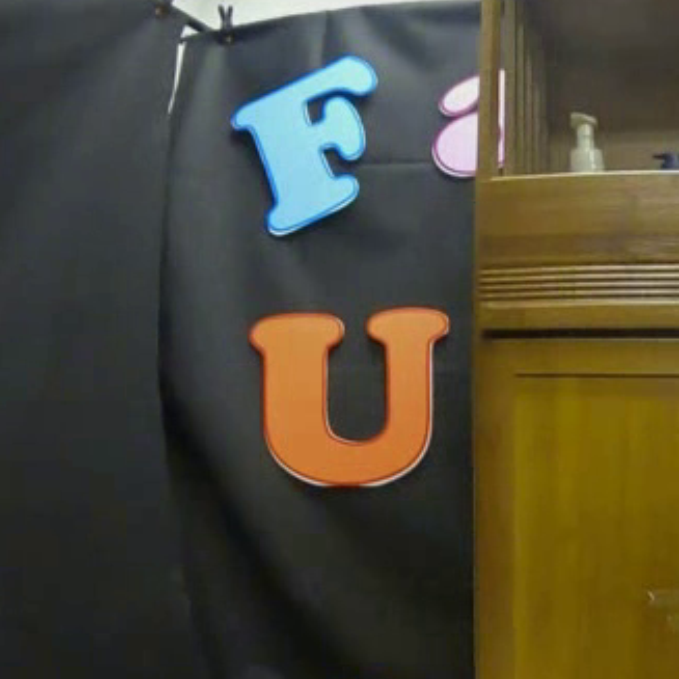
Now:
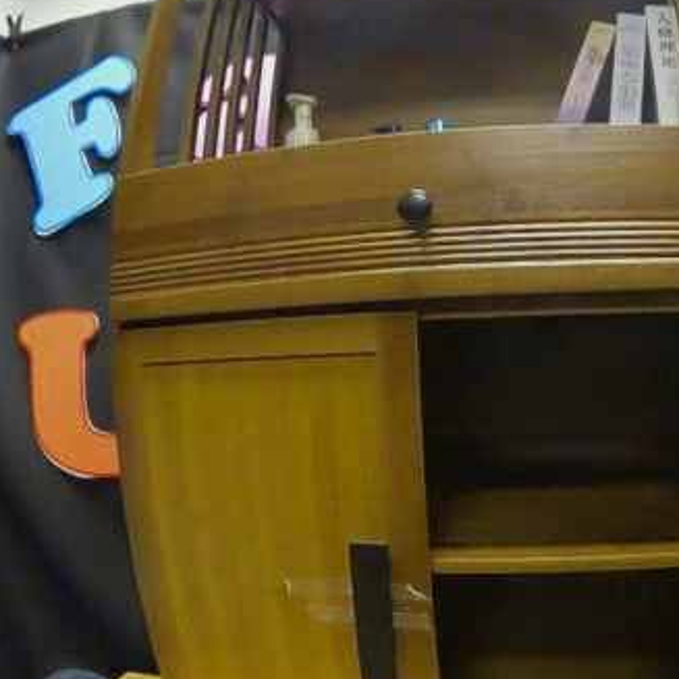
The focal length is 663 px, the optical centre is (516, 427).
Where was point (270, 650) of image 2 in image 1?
[615, 660]
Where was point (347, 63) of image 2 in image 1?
[616, 87]
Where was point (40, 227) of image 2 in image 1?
[275, 226]
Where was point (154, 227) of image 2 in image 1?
[527, 236]
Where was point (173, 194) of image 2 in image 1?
[548, 205]
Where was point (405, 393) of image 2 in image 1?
out of view
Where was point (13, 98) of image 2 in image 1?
[234, 91]
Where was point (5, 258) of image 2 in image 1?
[233, 255]
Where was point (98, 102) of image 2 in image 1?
[336, 103]
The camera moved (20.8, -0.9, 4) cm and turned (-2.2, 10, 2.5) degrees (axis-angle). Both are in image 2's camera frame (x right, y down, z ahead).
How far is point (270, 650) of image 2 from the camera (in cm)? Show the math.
Same point in image 1: (615, 660)
Lens distortion: too large to triangulate
Depth ≈ 50.8 cm
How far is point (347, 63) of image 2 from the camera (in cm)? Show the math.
Same point in image 1: (616, 87)
Lens distortion: too large to triangulate
Depth ≈ 76.1 cm
